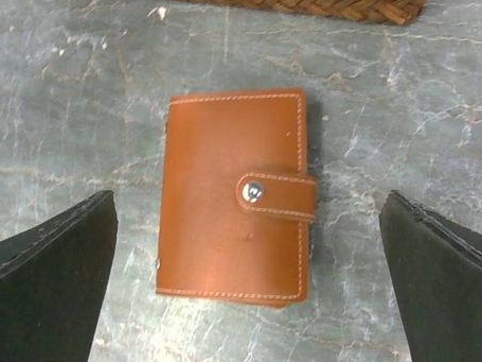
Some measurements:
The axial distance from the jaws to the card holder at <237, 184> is 1.8 in.
